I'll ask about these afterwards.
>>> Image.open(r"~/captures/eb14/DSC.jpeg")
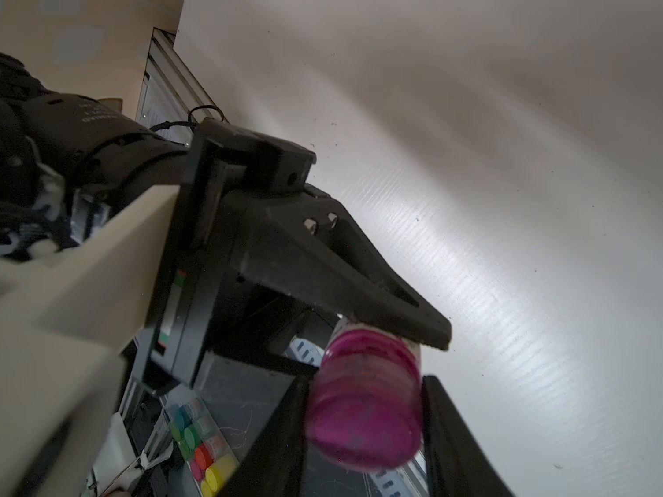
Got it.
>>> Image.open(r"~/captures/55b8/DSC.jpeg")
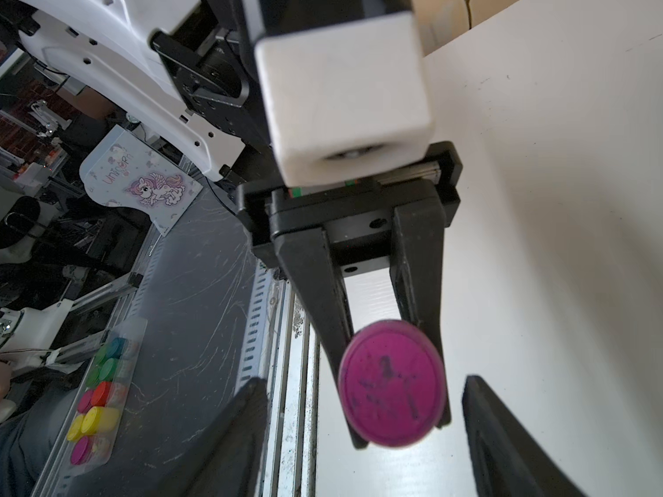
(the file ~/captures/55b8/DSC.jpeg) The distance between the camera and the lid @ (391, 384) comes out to 0.092 metres.
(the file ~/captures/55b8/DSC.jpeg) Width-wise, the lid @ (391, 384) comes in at 0.034 metres.
